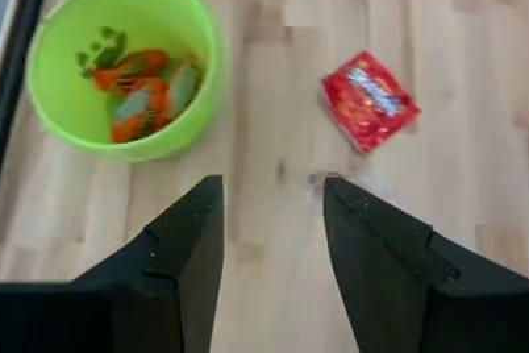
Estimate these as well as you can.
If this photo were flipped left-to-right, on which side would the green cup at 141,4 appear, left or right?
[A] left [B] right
B
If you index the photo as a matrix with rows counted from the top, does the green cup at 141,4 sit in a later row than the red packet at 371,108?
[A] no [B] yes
A
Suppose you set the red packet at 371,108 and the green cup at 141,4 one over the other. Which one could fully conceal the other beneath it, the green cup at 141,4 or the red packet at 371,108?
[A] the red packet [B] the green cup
B
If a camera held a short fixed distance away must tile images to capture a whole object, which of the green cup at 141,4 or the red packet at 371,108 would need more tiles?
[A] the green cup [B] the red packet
A
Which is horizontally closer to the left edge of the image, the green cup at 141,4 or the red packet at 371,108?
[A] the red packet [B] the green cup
B
